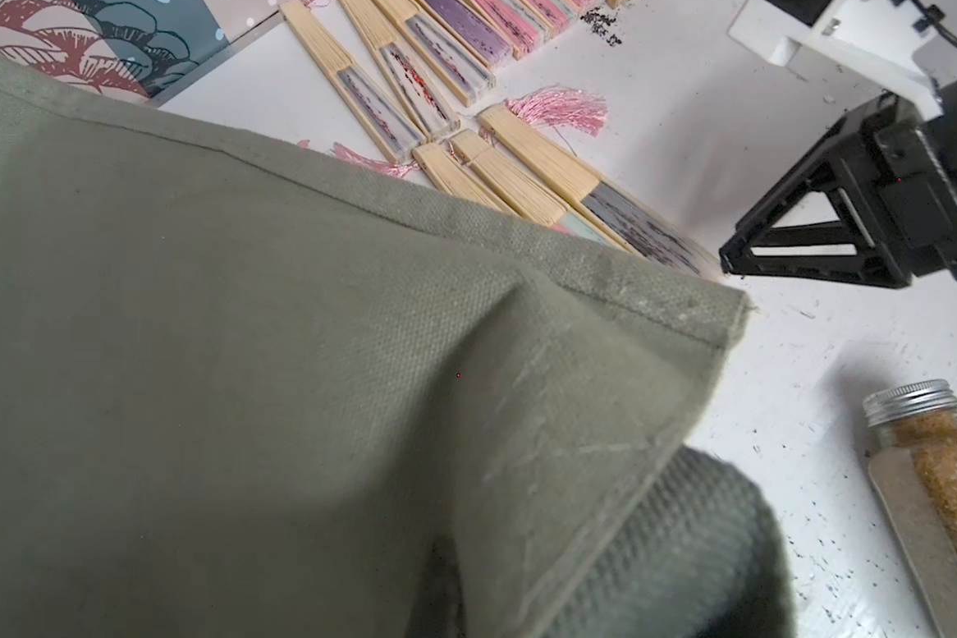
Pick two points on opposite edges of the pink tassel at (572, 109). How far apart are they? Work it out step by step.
Real span ≈ 7.4 cm
Endpoints: (516, 100), (608, 116)
Span in pixels = sqrt((608 - 516)^2 + (116 - 100)^2) = 93 px
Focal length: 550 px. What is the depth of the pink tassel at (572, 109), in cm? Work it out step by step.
Depth = focal length * real span / span in pixels = 550 * 7.4 / 93 = 43.8 cm
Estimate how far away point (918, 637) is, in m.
0.28
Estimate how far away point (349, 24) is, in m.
0.50
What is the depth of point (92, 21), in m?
0.45
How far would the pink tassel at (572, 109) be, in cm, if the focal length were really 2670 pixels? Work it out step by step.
Depth = focal length * real span / span in pixels = 2670 * 7.4 / 93 = 212.5 cm
